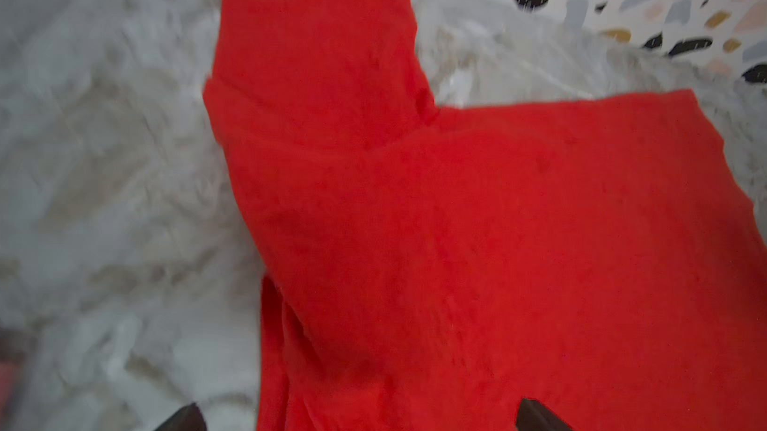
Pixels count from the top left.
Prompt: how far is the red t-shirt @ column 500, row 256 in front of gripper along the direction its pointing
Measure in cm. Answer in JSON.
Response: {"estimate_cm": 15.3}

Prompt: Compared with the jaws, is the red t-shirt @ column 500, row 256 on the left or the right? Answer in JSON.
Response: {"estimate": "right"}

